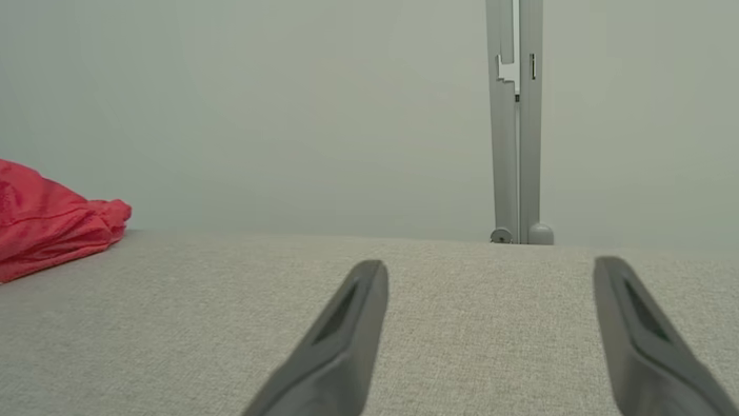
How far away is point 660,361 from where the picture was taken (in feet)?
0.240

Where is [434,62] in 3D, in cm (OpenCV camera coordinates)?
(9.6, -21.2, 76.5)

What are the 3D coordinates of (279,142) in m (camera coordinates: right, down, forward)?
(-0.143, -0.106, 0.903)

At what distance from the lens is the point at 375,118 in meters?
0.829

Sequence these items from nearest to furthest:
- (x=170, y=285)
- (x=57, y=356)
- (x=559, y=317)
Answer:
1. (x=559, y=317)
2. (x=57, y=356)
3. (x=170, y=285)

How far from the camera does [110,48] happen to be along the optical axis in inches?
37.18

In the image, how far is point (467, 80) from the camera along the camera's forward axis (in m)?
0.757

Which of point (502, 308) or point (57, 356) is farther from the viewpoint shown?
point (57, 356)

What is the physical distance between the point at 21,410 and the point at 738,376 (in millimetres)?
437

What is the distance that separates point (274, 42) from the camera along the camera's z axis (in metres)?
0.839

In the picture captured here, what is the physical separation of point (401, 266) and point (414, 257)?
0.077ft

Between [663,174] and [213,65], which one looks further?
[213,65]

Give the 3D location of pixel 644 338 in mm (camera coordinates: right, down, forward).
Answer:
(45, 22, 78)

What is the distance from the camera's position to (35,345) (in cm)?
42.0

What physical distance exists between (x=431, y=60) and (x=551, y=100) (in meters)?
0.185

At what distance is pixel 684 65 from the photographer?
0.643 meters

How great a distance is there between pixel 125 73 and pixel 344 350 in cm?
98.1

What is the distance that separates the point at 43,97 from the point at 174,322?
0.795 m

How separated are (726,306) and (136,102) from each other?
0.937 meters

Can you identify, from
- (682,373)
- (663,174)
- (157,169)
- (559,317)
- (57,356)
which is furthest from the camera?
(157,169)

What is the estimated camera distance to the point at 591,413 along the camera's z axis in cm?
26.2

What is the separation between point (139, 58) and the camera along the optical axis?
933 mm

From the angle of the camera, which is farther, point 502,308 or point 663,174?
point 663,174
